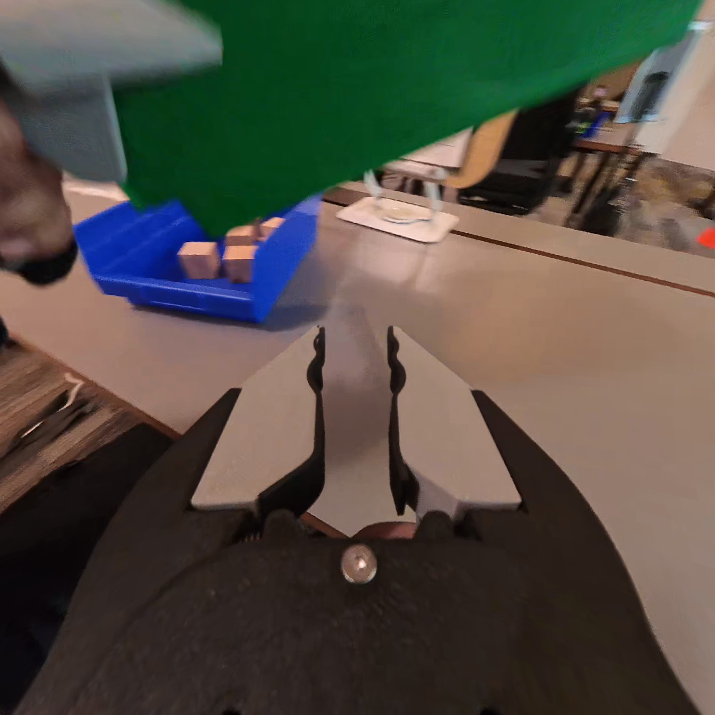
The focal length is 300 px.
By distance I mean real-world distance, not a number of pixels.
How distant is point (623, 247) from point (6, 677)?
998mm

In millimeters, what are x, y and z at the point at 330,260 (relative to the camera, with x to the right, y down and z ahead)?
(-47, -166, 513)

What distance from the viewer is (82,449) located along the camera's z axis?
1042mm

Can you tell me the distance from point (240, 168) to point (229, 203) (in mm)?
18

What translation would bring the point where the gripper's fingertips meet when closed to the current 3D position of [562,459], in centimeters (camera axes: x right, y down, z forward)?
(18.6, 10.7, 12.0)

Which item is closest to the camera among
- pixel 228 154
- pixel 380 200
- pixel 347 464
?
pixel 228 154

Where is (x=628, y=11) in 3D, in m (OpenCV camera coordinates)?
(0.124, -0.158, 0.137)

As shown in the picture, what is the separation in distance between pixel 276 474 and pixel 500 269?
55.2 centimetres

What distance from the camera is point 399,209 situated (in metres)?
0.663

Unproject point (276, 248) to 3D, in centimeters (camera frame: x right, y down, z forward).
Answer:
(-9.9, -13.3, 36.6)

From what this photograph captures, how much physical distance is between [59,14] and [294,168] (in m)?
0.082

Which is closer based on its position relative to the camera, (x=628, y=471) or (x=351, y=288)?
(x=628, y=471)

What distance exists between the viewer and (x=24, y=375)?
1.258 metres

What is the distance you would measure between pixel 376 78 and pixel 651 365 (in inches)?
17.44

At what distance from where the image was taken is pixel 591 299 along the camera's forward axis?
0.463 m

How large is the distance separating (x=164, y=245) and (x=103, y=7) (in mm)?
422

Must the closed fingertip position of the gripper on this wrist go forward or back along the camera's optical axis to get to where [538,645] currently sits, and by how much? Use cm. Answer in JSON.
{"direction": "back", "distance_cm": 11.1}

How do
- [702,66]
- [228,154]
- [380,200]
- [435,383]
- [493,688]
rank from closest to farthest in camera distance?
[493,688], [435,383], [228,154], [380,200], [702,66]

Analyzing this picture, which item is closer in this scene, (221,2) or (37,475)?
(221,2)

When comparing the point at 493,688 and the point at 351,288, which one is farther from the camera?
the point at 351,288

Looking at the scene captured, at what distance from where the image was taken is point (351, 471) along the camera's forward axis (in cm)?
25.7

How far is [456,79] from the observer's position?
5.42 inches

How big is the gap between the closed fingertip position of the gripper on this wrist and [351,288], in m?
0.313

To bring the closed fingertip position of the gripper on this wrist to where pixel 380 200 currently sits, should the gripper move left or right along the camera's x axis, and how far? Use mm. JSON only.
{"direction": "right", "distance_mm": 53}

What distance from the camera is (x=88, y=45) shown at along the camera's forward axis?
88 millimetres

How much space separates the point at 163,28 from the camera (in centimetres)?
9.7

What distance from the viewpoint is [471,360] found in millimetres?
357
